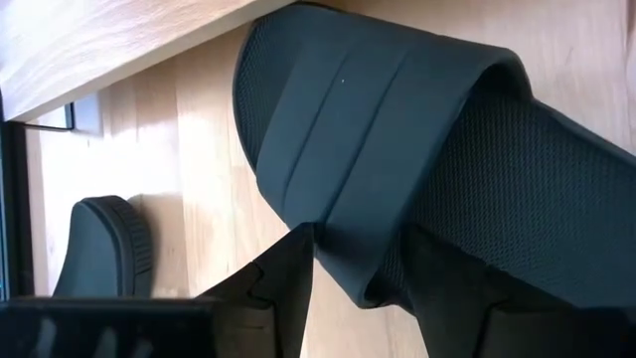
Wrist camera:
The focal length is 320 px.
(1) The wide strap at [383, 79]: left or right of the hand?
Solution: right
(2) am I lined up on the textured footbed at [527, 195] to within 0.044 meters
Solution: no
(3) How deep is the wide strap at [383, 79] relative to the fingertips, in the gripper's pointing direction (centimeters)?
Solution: around 1.8 centimeters
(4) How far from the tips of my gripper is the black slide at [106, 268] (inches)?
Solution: around 8.4 inches
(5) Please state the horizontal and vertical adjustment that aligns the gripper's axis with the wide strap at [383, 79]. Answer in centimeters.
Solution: 1.1 centimeters right, then 5.1 centimeters up
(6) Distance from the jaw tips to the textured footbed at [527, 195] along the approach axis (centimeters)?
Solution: around 1.0 centimeters
